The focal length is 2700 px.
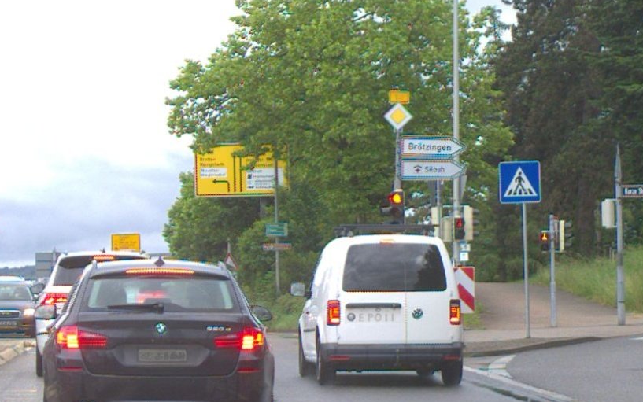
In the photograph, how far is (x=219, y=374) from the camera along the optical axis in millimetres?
20301

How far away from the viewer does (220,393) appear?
20291 millimetres

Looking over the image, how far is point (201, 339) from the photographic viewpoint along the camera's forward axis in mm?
20338

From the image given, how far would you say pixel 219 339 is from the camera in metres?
20.5

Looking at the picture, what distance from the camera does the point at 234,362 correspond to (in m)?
20.4
